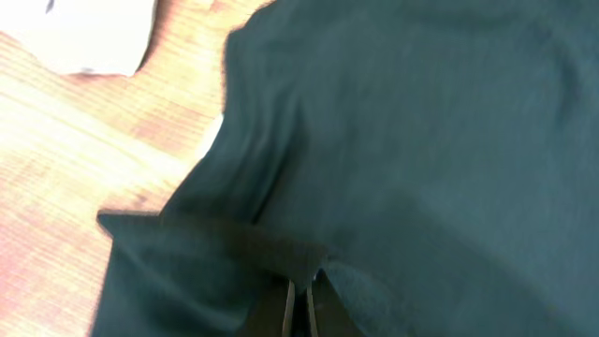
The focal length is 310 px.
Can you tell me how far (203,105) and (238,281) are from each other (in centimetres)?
12.3

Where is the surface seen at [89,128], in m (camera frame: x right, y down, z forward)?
(-0.149, -0.029, 0.213)

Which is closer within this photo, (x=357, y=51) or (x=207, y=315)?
(x=207, y=315)

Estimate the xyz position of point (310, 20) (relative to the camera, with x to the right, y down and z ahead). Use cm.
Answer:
(0.7, -11.2, 22.7)

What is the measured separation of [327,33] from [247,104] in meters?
0.082

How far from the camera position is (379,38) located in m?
0.232

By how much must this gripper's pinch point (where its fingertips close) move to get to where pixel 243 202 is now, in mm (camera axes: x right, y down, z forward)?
(-38, -11, 112)

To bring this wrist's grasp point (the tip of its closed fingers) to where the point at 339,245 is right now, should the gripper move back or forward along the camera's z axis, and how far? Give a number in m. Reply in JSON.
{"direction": "forward", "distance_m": 0.112}

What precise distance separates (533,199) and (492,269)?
59 millimetres

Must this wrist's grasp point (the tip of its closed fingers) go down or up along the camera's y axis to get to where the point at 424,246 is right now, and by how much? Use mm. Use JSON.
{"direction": "down", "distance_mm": 21}

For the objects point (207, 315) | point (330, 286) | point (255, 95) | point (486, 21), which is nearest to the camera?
point (330, 286)

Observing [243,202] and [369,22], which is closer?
[243,202]

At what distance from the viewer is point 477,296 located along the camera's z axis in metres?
0.209

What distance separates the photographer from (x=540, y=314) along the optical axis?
20.8 centimetres

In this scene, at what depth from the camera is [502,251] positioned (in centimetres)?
21.1

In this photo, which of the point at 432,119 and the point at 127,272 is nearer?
the point at 127,272

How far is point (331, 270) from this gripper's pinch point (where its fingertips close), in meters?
0.113

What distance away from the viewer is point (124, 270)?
201 mm

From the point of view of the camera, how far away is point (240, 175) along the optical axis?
0.682 ft

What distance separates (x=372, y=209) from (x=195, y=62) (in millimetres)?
166

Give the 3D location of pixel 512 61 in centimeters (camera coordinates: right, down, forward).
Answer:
(16.4, -8.4, 23.4)

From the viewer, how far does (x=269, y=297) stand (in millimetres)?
69

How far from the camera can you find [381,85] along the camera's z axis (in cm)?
22.6

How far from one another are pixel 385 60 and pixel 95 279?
0.836ft

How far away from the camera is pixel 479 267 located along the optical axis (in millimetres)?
210

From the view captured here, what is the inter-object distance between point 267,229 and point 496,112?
19.0 centimetres

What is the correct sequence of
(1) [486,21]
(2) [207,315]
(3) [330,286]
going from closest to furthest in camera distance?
(3) [330,286] → (2) [207,315] → (1) [486,21]
